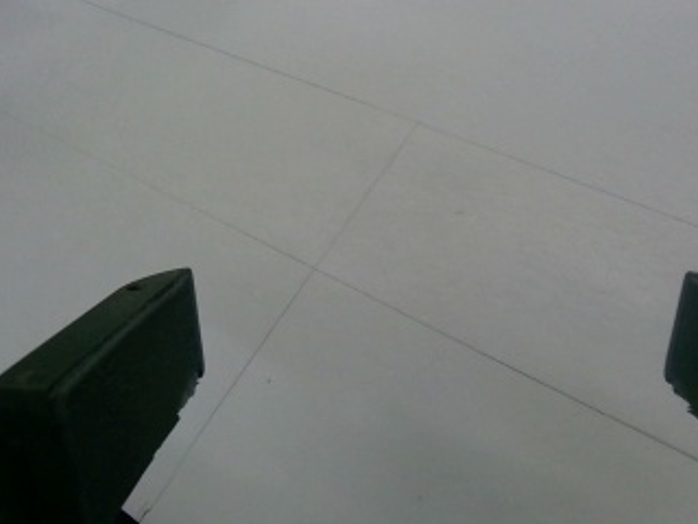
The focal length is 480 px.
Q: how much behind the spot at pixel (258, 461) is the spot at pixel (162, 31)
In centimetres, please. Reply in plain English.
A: By about 12.3 cm.
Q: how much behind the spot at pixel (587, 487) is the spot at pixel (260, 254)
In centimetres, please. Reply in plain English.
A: By about 6.0 cm.
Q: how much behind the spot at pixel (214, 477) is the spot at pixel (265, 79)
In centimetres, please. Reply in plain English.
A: By about 9.2 cm.
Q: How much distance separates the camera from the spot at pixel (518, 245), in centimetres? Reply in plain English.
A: Roughly 19.6 cm.
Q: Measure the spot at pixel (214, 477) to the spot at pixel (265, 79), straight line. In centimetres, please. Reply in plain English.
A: Close to 19.8 cm.
